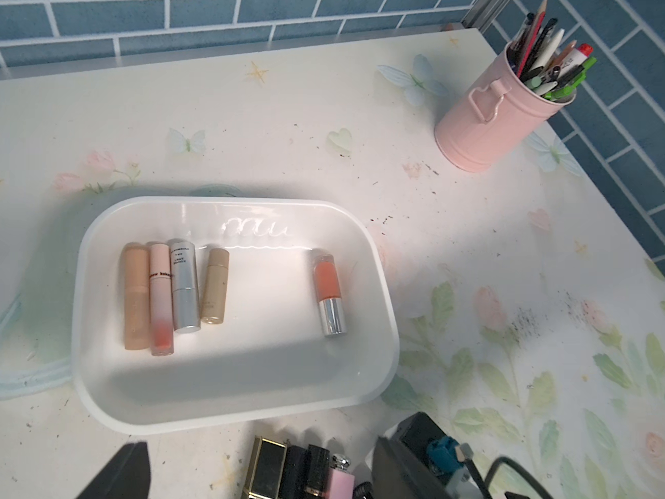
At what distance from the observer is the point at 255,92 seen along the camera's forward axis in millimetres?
425

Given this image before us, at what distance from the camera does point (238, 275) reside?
1.065ft

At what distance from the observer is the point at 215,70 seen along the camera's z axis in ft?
1.351

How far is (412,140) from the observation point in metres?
0.504

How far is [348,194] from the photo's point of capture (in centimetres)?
42.2

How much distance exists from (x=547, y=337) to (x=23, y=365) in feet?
1.767

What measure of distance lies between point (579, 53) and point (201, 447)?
53.4 cm

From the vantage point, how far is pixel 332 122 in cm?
45.6

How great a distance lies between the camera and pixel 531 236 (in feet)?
1.712

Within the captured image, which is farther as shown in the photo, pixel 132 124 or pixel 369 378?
pixel 132 124

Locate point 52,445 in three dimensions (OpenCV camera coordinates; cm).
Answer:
(-20.7, 13.7, 21.5)

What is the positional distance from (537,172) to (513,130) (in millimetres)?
154

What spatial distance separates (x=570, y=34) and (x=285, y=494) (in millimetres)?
729

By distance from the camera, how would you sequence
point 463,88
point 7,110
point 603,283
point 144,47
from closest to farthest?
point 7,110 < point 144,47 < point 603,283 < point 463,88

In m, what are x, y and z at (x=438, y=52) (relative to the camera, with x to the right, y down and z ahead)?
(0.163, -0.299, 0.611)

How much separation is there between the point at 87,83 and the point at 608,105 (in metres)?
0.730

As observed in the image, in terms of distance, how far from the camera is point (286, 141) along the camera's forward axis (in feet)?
1.358

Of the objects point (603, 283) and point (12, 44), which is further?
point (603, 283)

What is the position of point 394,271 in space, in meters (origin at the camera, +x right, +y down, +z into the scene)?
(0.064, 0.024, 0.406)

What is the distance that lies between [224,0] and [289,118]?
15.6cm

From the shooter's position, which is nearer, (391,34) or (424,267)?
(424,267)

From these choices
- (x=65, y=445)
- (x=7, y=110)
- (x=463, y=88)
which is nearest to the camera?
(x=65, y=445)

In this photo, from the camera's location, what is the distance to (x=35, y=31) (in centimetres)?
30.9
